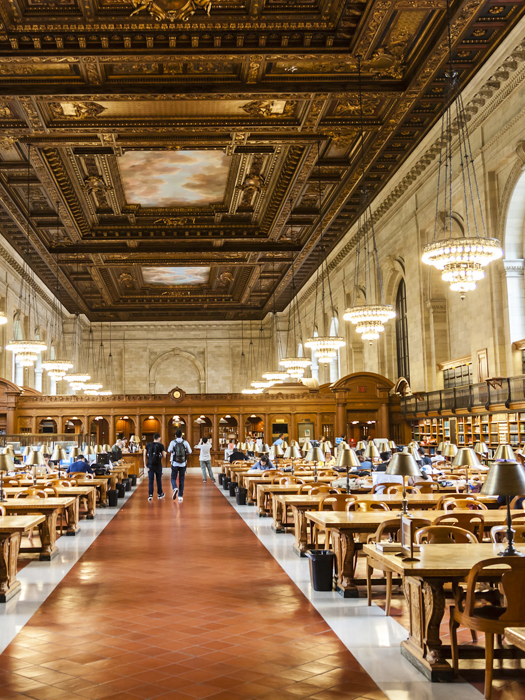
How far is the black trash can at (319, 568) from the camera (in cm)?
753.5
